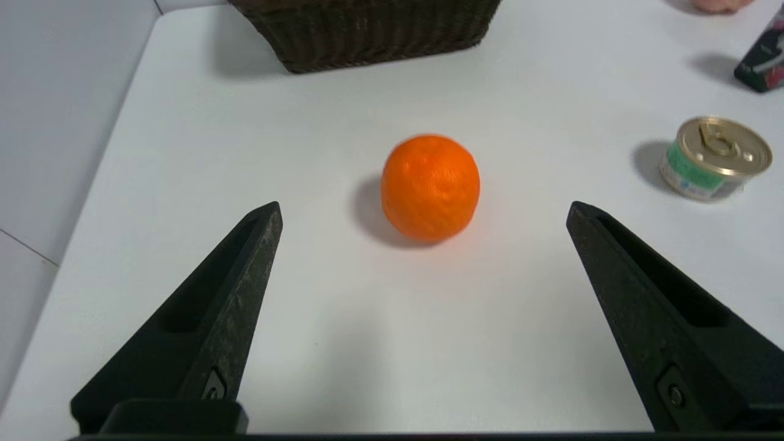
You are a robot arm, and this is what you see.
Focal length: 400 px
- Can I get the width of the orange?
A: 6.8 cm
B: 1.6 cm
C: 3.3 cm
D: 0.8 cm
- A
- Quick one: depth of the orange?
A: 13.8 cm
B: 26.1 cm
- B
